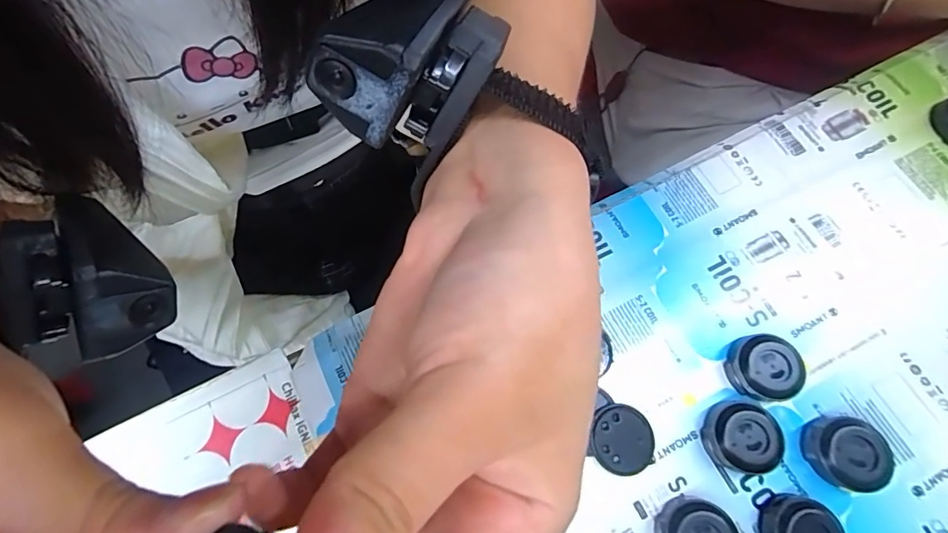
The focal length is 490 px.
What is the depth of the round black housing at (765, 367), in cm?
22.8
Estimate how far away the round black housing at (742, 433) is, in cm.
21.7
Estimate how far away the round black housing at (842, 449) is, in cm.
21.4
